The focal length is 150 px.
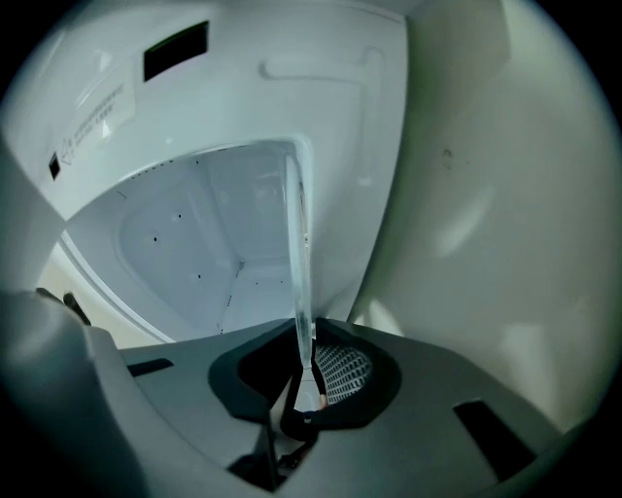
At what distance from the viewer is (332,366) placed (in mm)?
82
